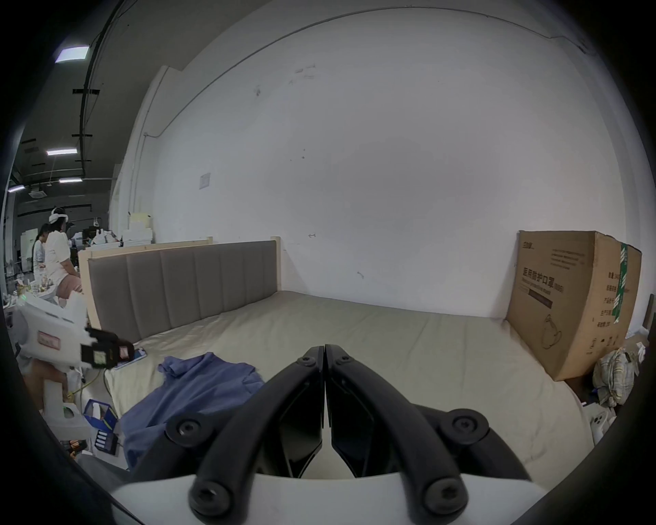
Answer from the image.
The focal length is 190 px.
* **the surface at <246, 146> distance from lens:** 56 inches
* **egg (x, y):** no egg visible
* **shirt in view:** 1
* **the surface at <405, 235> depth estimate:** 40 inches
